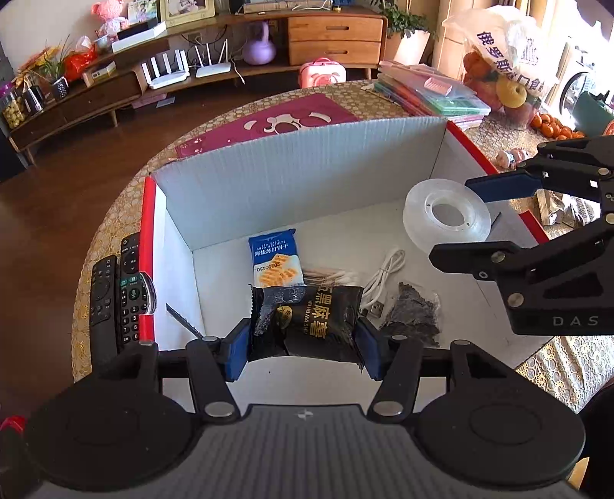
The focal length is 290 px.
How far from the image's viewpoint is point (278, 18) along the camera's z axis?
42.28 inches

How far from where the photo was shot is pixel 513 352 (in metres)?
0.204

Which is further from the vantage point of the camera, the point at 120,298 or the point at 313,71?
the point at 313,71

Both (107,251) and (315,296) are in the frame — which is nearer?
(315,296)

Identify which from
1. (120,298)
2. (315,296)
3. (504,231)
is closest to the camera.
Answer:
(315,296)

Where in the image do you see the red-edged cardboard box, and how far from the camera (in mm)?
(307, 180), 253 mm

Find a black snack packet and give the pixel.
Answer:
(307, 321)

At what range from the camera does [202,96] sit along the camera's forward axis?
1.430 metres

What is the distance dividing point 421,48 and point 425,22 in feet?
0.584

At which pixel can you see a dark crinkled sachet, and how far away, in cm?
(415, 313), 21.7 cm

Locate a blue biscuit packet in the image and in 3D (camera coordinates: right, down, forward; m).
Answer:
[274,261], at (-0.024, 0.006, 0.236)

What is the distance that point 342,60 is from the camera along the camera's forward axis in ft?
4.196

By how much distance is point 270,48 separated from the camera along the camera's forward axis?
122.9 cm

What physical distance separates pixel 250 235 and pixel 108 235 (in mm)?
190

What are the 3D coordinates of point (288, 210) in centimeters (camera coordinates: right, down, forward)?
(-1.5, -4.3, 27.6)

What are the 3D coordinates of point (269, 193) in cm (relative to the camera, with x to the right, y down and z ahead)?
(-3.1, -5.5, 25.3)

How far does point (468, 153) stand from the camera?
0.702 feet

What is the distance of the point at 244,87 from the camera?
4.726 feet

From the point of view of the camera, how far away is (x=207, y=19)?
1116mm

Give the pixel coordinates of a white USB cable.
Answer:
[384, 276]

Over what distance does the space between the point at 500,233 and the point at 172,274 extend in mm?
267

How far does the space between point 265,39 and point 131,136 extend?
2.955 feet
